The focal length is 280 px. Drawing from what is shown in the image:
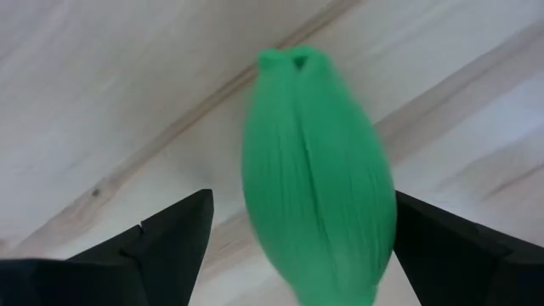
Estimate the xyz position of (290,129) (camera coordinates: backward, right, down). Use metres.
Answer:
(-0.078, 0.005, -0.007)

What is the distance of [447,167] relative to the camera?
12.1 centimetres

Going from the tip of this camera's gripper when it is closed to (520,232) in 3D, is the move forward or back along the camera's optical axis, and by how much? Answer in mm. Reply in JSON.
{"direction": "forward", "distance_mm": 40}

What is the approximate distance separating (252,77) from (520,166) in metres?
0.130

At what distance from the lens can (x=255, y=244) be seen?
0.422 ft

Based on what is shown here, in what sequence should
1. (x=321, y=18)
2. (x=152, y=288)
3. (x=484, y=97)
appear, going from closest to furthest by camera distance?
1. (x=152, y=288)
2. (x=321, y=18)
3. (x=484, y=97)

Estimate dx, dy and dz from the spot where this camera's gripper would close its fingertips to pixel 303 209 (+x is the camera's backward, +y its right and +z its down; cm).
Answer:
(3.1, -0.2, -0.4)

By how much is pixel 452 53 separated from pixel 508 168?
0.069 m

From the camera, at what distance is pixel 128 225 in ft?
0.377

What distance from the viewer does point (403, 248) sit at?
9.1 cm

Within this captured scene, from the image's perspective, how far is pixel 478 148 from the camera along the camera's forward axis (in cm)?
11.8

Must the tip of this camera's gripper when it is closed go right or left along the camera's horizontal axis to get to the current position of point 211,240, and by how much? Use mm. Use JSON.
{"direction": "left", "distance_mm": 39}

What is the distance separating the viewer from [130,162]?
0.334 feet

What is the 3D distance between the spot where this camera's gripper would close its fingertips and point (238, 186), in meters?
0.026

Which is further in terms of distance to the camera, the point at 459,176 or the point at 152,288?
the point at 459,176

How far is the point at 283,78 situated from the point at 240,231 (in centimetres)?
7.3

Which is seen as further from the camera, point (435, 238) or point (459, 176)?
point (459, 176)

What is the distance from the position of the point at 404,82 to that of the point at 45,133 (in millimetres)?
127

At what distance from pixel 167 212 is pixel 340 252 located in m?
0.053

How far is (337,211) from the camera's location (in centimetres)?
7.8

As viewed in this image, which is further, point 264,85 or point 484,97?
point 484,97

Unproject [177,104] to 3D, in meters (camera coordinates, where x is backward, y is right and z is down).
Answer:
(-0.094, -0.033, -0.017)

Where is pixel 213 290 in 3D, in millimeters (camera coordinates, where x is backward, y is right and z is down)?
(-140, -31, 69)

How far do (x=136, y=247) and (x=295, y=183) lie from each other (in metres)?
0.042

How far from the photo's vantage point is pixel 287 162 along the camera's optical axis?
78 millimetres

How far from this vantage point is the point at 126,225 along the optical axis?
0.377ft

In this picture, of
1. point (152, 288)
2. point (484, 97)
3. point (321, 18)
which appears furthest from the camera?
point (484, 97)
